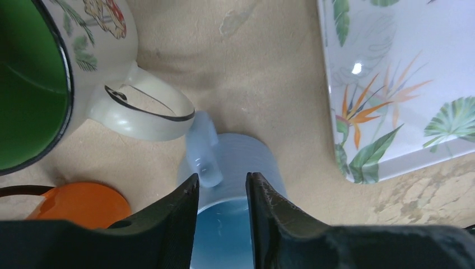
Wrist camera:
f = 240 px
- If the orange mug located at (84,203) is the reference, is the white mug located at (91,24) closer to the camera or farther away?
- Closer.
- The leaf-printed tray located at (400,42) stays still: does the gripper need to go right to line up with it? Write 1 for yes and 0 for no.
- 1
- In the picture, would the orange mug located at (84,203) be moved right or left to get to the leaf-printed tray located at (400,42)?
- Right.
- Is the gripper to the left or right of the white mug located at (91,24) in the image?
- Right.
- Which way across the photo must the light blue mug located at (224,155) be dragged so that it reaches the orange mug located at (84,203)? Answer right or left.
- Left.
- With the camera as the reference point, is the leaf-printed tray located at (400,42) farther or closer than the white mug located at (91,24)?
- Farther.
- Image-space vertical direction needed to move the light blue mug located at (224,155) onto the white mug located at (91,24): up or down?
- Up.
